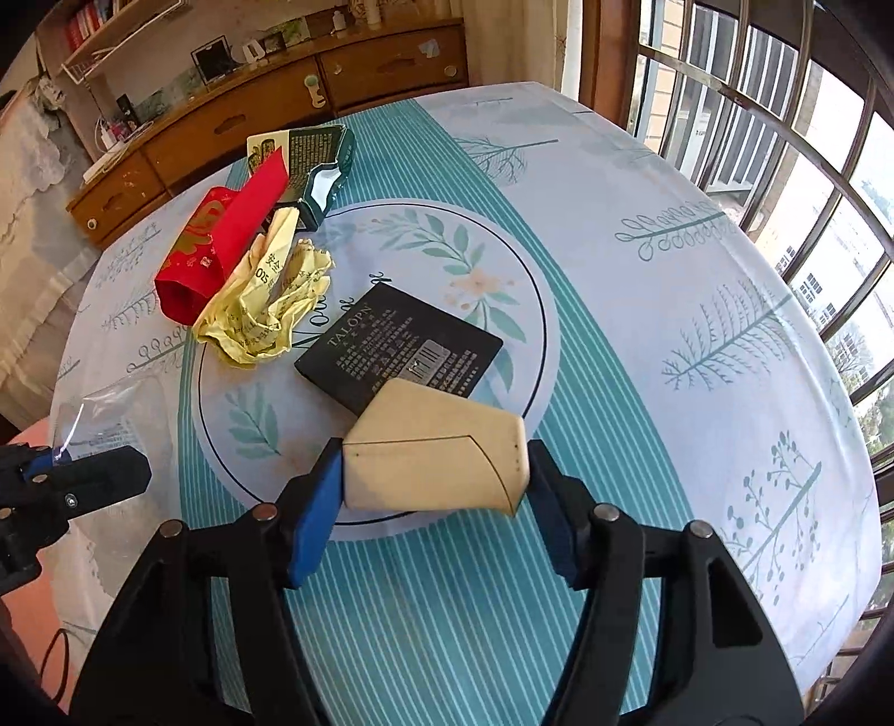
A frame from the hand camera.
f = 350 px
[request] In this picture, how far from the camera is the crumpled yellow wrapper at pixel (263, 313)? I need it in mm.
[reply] 145 mm, roughly.
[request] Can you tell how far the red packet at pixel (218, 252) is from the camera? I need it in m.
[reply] Somewhere near 0.133 m.
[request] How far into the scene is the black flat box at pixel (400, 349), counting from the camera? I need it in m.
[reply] The depth is 0.151 m.
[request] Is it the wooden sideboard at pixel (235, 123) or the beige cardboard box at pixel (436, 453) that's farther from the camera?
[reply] It would be the wooden sideboard.
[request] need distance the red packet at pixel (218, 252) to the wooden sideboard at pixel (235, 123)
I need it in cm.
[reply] approx 78.7 cm
